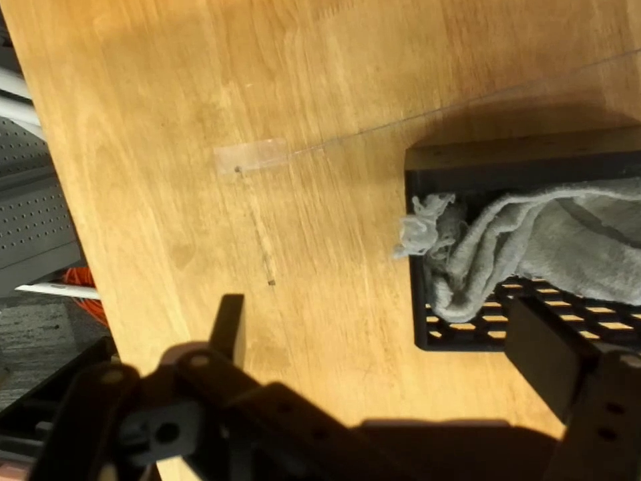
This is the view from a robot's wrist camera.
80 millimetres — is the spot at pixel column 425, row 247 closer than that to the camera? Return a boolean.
False
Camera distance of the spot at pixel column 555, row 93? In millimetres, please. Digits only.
303
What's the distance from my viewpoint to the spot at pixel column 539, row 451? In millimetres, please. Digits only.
91
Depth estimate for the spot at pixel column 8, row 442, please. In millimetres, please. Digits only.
981
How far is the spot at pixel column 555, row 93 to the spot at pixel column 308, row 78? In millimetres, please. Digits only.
150
